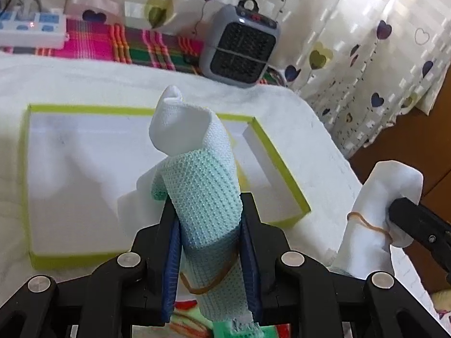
1. What's the small grey heater's width? Round it. Tell me briefly.
My estimate is 11 cm.
2. Of the small grey heater and the power strip, which has the smaller depth? Tell me briefly.
The power strip is in front.
